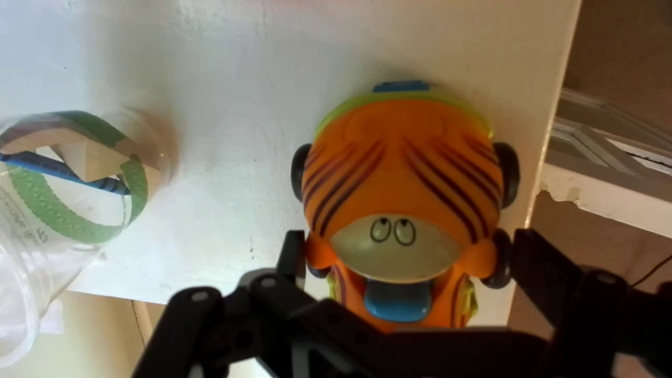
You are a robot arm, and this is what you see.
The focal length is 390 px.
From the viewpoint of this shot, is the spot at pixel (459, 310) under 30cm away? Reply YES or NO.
YES.

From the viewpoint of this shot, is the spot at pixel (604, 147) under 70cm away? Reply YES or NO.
YES.

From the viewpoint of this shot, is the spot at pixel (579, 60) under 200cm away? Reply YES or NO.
YES.

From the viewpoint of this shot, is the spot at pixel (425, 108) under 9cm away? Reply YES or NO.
NO.

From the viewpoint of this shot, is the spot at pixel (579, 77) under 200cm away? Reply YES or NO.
YES.

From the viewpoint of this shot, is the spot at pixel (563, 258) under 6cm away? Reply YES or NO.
NO.

